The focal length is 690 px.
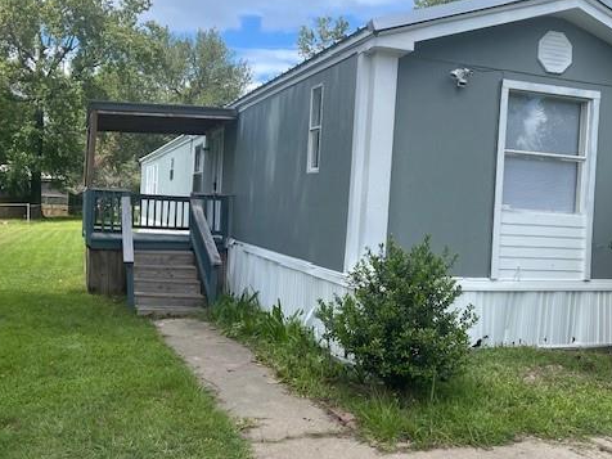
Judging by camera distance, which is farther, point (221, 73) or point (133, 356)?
point (221, 73)

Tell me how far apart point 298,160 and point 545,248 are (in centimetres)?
305

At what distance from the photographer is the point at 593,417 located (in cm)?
506

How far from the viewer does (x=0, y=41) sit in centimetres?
3172

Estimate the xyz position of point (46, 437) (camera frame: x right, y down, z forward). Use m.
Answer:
(-1.61, 1.29, 4.33)

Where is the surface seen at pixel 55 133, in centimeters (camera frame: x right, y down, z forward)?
(-1175, -454, 3244)

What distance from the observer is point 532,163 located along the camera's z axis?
7.28 meters

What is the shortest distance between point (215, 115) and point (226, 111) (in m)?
0.21

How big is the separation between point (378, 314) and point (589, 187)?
358 cm

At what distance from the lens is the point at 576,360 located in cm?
666

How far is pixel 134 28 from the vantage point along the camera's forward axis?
34.2 meters

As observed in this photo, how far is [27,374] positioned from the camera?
19.1 feet

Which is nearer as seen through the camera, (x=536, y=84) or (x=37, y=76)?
(x=536, y=84)

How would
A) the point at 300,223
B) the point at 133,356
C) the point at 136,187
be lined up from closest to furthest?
the point at 133,356
the point at 300,223
the point at 136,187

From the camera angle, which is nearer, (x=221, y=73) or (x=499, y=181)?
(x=499, y=181)

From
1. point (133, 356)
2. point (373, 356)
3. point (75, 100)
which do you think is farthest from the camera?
point (75, 100)

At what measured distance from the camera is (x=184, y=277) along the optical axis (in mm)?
10450

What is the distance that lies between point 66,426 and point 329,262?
337cm

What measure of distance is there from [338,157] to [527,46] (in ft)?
7.47

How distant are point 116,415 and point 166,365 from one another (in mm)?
1563

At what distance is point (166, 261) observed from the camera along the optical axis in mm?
10735

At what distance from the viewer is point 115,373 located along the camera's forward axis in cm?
596

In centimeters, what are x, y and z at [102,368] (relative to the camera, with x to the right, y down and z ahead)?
(-179, 122, 611)
